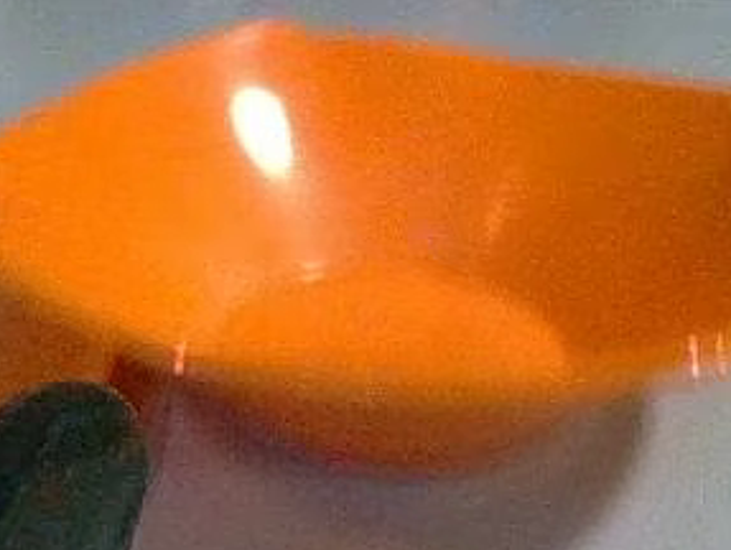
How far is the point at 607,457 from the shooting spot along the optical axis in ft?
0.732

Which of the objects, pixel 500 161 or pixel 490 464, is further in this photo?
pixel 500 161

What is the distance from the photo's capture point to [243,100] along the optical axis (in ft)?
0.951

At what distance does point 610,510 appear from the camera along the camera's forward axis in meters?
0.206

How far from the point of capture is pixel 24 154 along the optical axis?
0.754 ft

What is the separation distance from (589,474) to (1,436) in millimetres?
158

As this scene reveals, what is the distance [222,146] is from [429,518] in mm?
125

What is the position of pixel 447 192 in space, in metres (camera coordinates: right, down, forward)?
(0.023, -0.023, 0.292)

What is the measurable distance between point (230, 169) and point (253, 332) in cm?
4.9

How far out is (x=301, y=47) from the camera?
301mm

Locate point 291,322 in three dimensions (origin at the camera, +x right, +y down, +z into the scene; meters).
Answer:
(-0.019, 0.012, 0.263)

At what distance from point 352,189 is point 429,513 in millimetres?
114

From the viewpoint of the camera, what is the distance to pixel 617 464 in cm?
22.0

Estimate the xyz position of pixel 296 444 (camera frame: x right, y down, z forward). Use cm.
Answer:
(-1.5, 3.6, 21.9)

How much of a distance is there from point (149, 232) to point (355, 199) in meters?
0.064

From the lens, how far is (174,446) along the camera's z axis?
0.219m

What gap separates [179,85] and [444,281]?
8.8 cm

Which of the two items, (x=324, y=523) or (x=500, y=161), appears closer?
(x=324, y=523)

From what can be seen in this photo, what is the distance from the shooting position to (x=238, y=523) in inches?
7.84

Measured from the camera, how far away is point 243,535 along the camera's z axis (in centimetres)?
19.6
